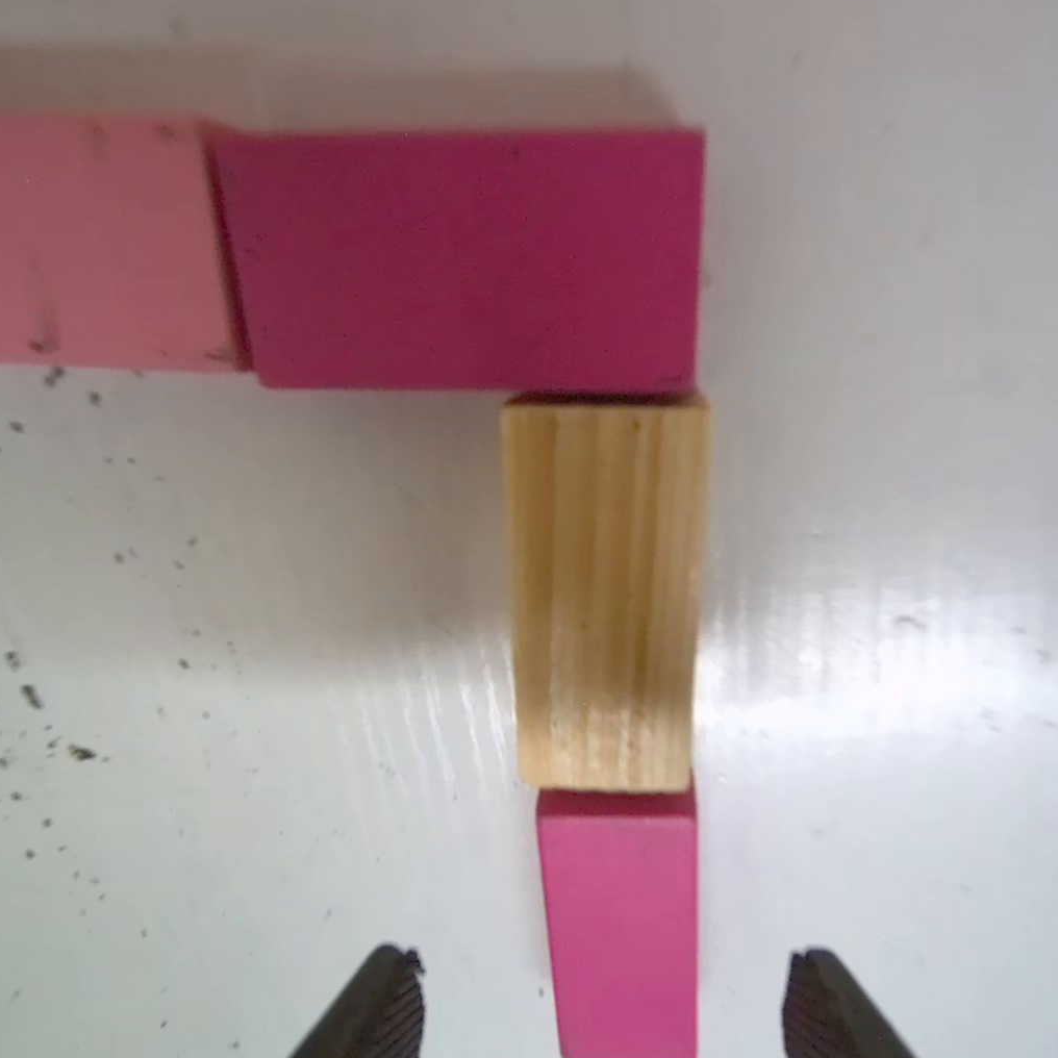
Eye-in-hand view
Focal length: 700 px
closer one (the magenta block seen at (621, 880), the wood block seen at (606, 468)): The wood block
